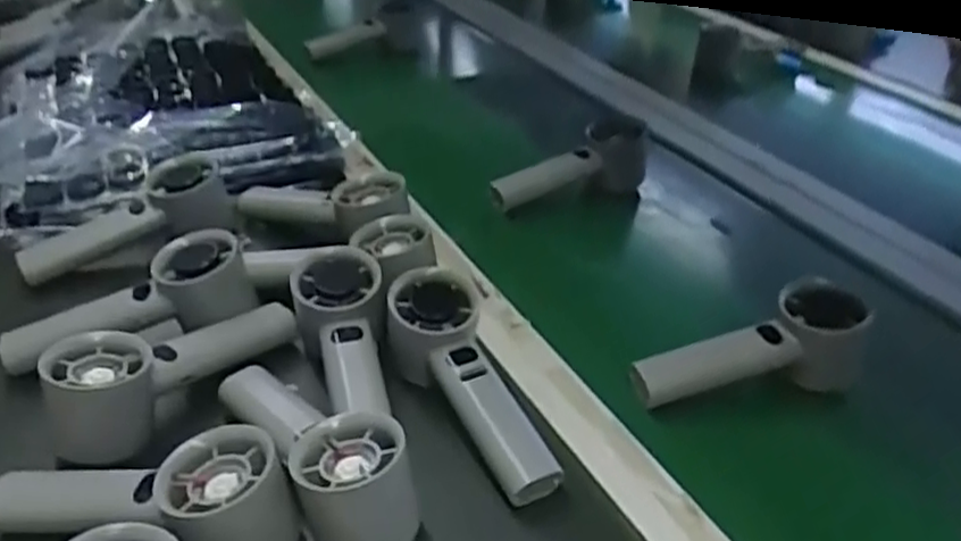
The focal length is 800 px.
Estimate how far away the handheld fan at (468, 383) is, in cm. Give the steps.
Edge pixels: (410, 270), (521, 507)
Real size ≈ 15.6 cm
Size in pixels = √((521 - 410)² + (507 - 270)²) = 262 px
Depth = focal length · real size / size in pixels = 800 · 15.6 / 262 = 47.6 cm
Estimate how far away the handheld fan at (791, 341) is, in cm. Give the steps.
Edge pixels: (634, 362), (867, 339)
Real size ≈ 15.3 cm
Size in pixels = √((867 - 634)² + (362 - 339)²) = 234 px
Depth = focal length · real size / size in pixels = 800 · 15.3 / 234 = 52.3 cm
